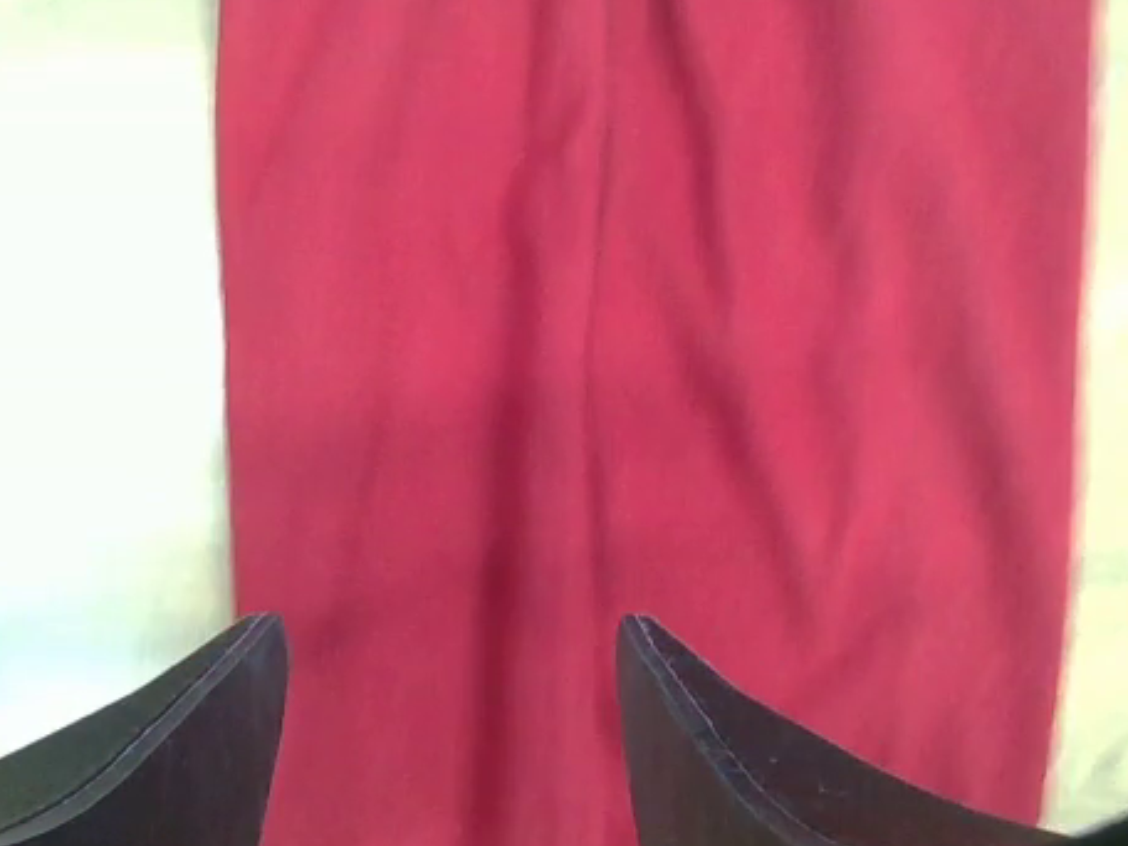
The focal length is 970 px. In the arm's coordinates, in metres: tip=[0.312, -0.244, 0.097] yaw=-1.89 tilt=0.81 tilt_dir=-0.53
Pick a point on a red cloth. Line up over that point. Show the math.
Red cloth: pixel (656, 233)
Going straight down, the gripper lands at: (391, 569)
Offset right in the picture ≈ 0.063 m
Offset up in the picture ≈ 0.079 m
Picture right, in the arm's axes = (cos(yaw), sin(yaw)) = (cos(-1.89), sin(-1.89)) = (-0.314, -0.949)
Picture up, in the arm's axes = (-sin(yaw), cos(yaw)) = (0.949, -0.314)
Move = offset right * picture right + offset up * picture up = 0.063 * (-0.314, -0.949) + 0.079 * (0.949, -0.314) = (0.055, -0.085) m
Goal = tip + move = (0.312, -0.244) + (0.055, -0.085) = (0.367, -0.329) m
Length of the move = sqrt(0.055^2 + (-0.085)^2) = 0.101 m
Lined up before moving (within 0.02 m)? 0.101 >= 0.02, so no
